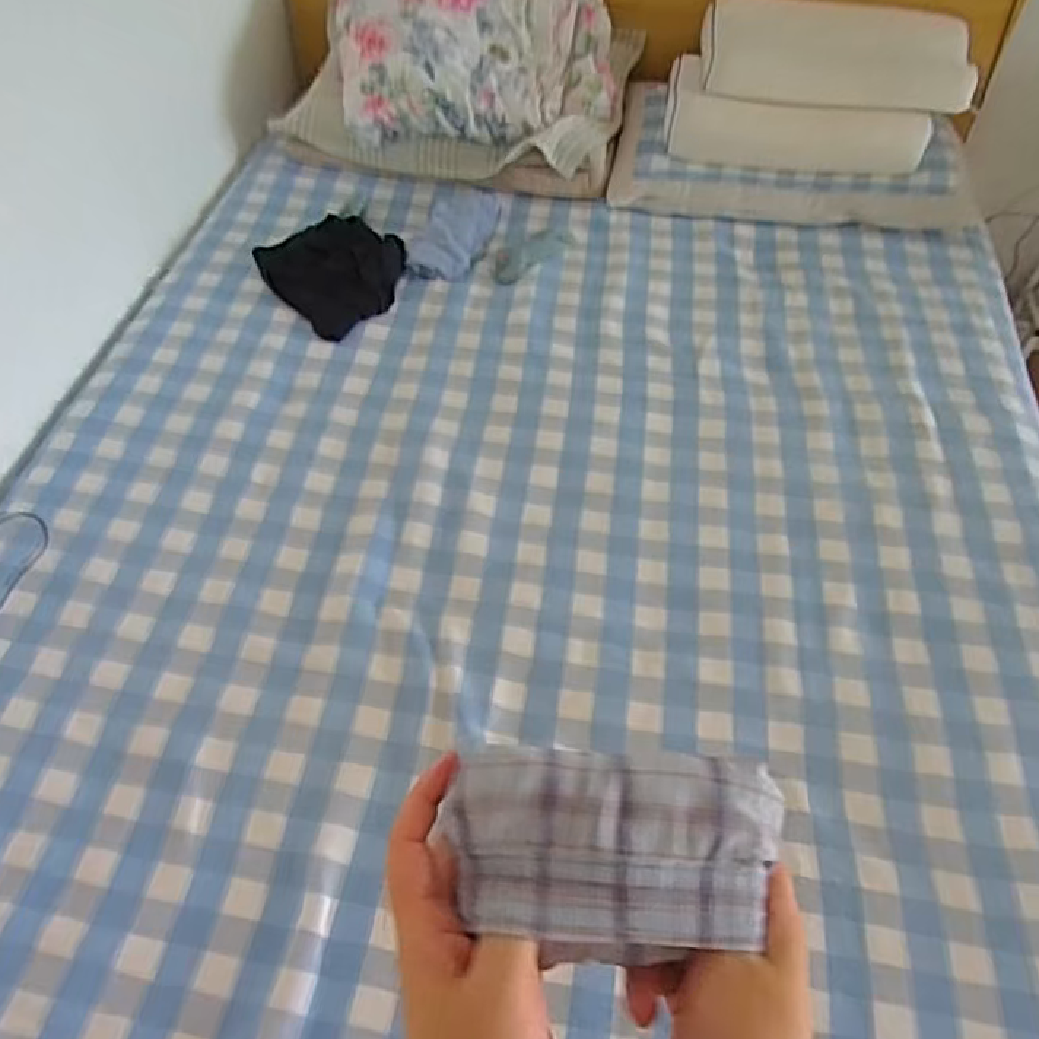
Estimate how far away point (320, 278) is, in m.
1.421
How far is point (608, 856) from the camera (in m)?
0.325
